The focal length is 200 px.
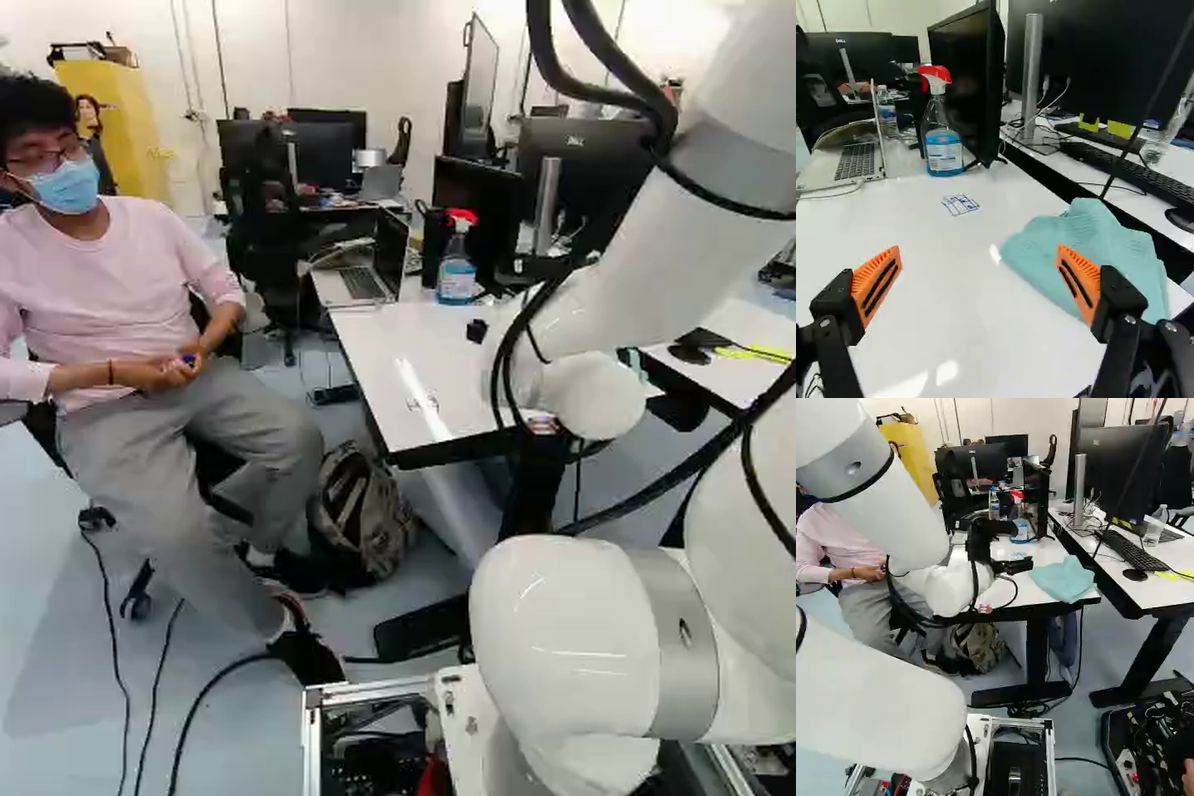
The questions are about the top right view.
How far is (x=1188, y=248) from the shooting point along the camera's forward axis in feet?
1.28

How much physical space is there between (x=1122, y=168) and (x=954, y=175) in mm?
476

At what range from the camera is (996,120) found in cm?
50.3

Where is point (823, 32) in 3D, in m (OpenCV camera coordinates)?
(-1.005, -0.976, 1.077)

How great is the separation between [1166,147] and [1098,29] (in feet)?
1.29

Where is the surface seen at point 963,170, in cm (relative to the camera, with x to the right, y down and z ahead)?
(-9.6, -8.7, 60.2)

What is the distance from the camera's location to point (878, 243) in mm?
347

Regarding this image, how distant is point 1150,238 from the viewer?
0.35 m

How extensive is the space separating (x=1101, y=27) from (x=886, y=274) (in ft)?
2.48

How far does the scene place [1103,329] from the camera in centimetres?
11.7

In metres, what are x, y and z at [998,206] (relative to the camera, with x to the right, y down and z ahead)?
(0.006, 0.017, 0.471)

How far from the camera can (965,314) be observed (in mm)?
257

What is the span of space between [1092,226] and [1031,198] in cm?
18.1

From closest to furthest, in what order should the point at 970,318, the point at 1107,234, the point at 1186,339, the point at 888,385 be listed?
the point at 1186,339 → the point at 888,385 → the point at 970,318 → the point at 1107,234

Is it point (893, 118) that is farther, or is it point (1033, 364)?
point (893, 118)

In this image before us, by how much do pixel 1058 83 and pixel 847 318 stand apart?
2.782 ft

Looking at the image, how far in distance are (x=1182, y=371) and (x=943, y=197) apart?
1.513 ft

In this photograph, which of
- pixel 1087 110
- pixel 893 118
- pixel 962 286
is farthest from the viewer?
pixel 893 118

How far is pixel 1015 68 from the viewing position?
2.886 feet

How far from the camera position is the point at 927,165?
555 mm

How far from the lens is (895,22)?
2930 mm

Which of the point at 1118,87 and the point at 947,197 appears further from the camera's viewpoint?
the point at 1118,87

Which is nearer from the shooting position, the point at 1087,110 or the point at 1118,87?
the point at 1118,87
